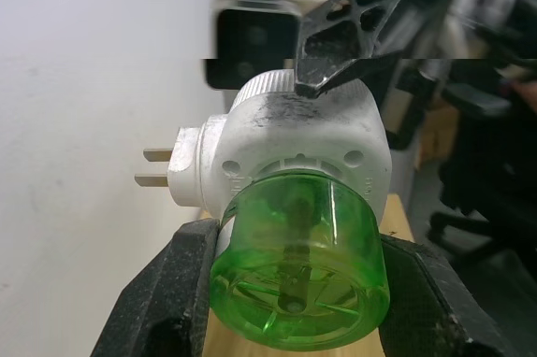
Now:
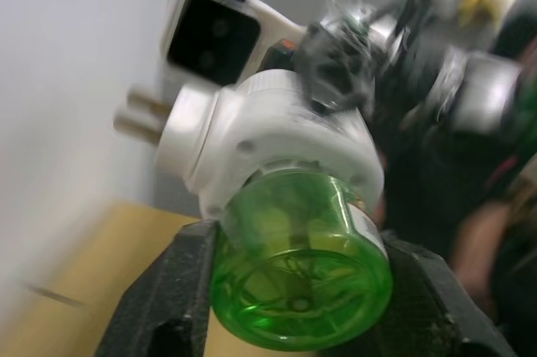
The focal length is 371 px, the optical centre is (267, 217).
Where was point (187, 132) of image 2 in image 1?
moved
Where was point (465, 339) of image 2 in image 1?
on the gripper
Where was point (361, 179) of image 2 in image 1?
moved
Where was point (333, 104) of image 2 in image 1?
moved
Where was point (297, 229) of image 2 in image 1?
moved
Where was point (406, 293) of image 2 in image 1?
on the gripper
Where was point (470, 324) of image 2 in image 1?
on the gripper
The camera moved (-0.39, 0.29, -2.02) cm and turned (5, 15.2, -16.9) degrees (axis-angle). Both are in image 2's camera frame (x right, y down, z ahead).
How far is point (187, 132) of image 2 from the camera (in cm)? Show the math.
Same point in image 1: it moved, so can't triangulate
Depth ≈ 11.0 cm
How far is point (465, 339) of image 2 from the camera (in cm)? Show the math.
Same point in image 1: it moves with the camera, so can't triangulate
Depth ≈ 6.2 cm
